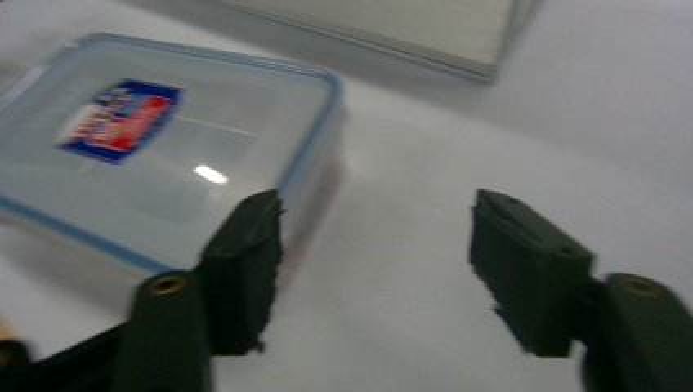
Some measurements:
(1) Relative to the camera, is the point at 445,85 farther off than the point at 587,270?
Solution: yes
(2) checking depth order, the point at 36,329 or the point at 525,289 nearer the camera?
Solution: I'd say the point at 525,289.
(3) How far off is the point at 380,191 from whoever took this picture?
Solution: Close to 22.0 cm.
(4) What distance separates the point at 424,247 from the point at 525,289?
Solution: I get 12.3 cm.
